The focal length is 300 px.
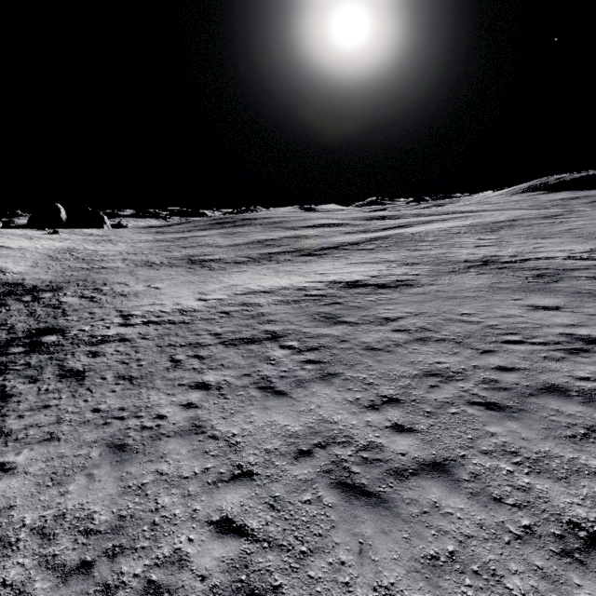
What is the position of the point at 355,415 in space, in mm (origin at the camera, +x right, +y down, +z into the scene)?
(1447, 2977, 7531)

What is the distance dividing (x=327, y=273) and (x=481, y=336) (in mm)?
15520

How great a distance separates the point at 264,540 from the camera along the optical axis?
491 centimetres

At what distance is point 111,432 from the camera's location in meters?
8.00

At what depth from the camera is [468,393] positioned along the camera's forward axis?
7836 millimetres

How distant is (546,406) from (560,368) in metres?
1.96

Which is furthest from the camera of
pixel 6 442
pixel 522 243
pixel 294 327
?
pixel 522 243

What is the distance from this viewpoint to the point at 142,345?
13.8 meters

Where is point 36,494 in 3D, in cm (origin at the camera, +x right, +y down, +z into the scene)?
(-555, 416, 633)

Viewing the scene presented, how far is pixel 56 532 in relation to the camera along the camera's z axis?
545cm

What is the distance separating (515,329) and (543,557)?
831cm

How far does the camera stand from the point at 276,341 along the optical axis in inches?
497

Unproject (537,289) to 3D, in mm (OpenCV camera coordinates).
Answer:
(11335, -418, 14086)

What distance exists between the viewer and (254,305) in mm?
18141

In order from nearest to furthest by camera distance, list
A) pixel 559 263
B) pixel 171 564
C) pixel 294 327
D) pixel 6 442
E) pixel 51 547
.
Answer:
pixel 171 564, pixel 51 547, pixel 6 442, pixel 294 327, pixel 559 263

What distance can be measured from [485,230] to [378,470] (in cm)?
3396

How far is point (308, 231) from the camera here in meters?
60.0

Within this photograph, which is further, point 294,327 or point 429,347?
point 294,327

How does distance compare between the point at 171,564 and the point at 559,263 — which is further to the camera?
the point at 559,263

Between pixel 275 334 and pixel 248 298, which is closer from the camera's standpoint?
pixel 275 334

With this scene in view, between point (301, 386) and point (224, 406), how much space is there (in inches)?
90.8

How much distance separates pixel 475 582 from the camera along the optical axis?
160 inches

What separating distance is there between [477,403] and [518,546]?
11.2 ft
